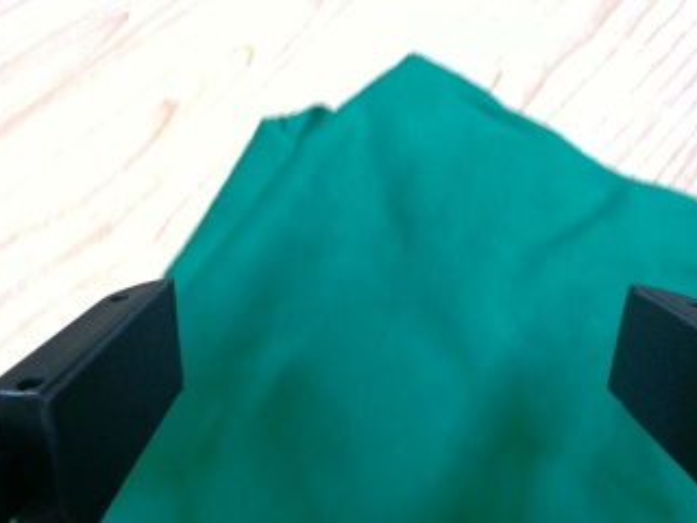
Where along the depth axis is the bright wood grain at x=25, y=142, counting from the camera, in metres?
0.181 metres

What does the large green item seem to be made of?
It seems to be made of soft woven fabric.

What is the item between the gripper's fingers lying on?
It is lying on a pale surface with a wood-grain pattern.

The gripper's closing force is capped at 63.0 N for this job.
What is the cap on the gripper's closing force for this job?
The closing force is capped at 63.0 N.

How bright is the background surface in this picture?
Very bright, nearly washed out

